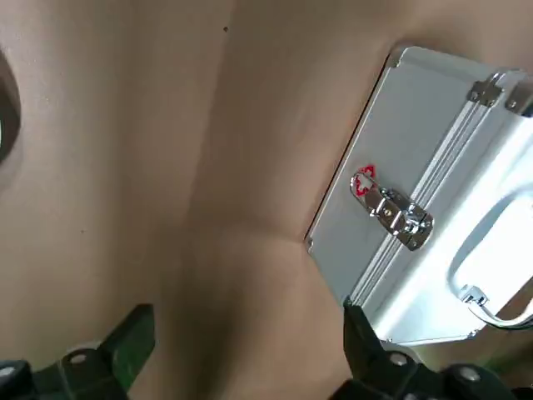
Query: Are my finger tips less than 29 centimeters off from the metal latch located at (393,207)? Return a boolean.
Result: true
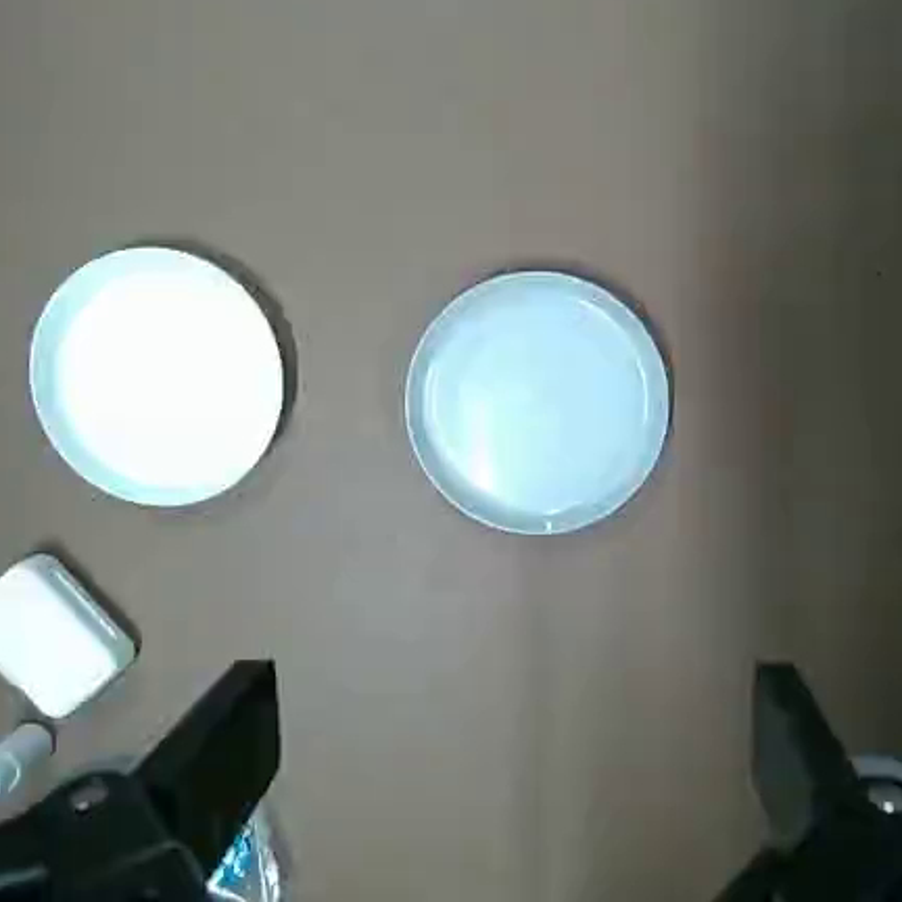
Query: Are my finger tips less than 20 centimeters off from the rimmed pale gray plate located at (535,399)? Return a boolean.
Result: false
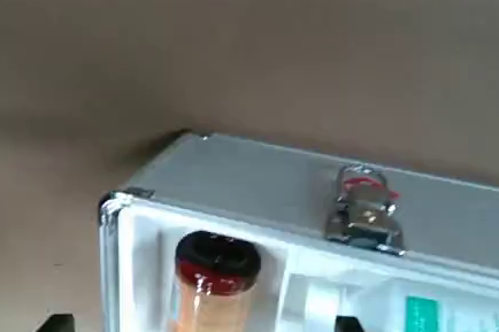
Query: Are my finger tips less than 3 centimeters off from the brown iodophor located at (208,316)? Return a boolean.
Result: false
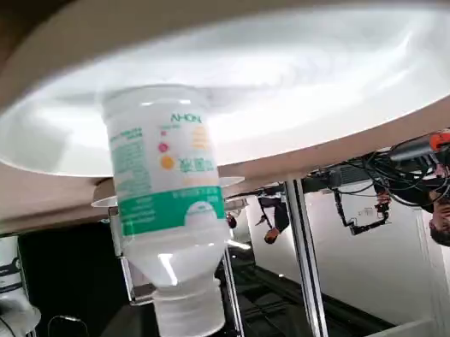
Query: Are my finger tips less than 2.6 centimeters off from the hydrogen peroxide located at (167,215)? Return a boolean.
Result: false
